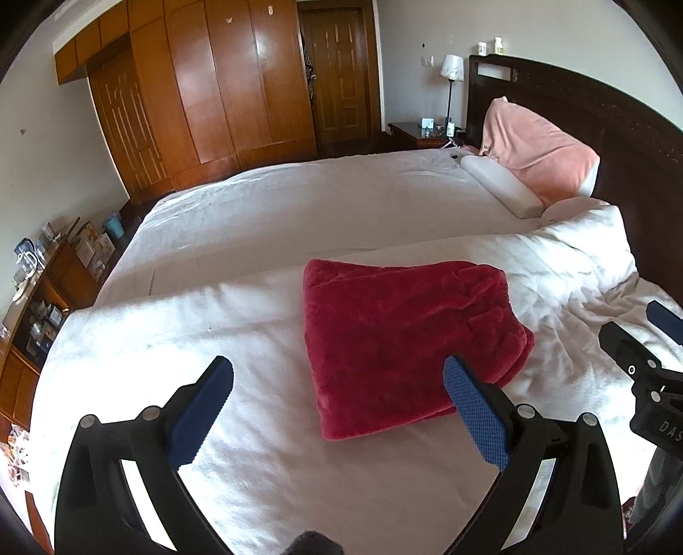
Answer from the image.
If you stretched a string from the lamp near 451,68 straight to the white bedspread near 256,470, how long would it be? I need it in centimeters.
approximately 195.3 centimeters

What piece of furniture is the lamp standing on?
The lamp is on the nightstand beside the bed.

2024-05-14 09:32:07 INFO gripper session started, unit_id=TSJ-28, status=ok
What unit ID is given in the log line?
TSJ-28

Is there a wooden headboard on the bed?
Yes, there is.

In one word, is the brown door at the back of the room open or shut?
Shut

